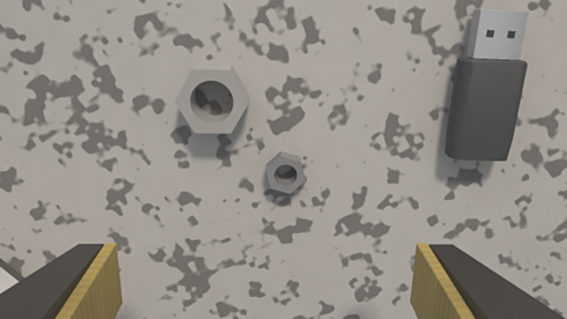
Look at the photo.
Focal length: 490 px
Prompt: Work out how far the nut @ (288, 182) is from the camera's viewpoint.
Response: 13.5 cm from the camera.

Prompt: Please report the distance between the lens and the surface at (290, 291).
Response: Its depth is about 15.0 cm.

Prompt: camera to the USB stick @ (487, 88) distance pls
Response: The camera is 12.3 cm from the USB stick @ (487, 88).

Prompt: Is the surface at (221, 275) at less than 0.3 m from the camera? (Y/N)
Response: Y

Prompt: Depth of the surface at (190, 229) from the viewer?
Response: About 14.2 cm from the camera.

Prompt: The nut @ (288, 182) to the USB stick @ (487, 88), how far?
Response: roughly 5.7 cm

